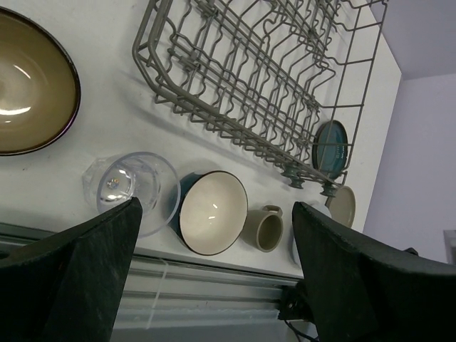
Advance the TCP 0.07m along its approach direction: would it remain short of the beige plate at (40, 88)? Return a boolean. true
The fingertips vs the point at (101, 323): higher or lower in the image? In the image, the fingertips appear higher than the point at (101, 323).
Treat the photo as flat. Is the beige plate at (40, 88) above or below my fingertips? In the photo, the beige plate at (40, 88) is above the fingertips.
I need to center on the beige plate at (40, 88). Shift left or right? Going by the photo, left.
